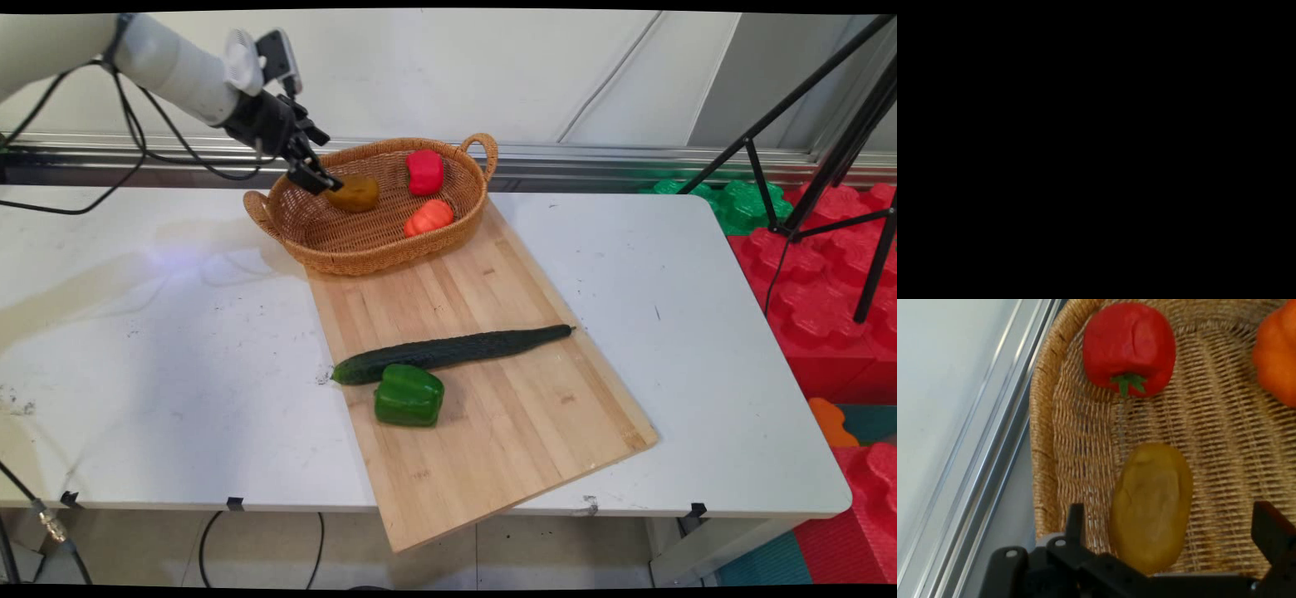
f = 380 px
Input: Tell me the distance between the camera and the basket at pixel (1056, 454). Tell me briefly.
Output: 29.9 centimetres or so.
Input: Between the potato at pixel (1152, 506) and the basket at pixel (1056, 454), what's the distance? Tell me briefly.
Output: Estimated: 9.2 centimetres.
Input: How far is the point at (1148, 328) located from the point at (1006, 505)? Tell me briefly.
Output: It comes to 23.8 centimetres.
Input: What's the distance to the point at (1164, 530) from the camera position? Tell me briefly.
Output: The point at (1164, 530) sits about 24.0 centimetres away.
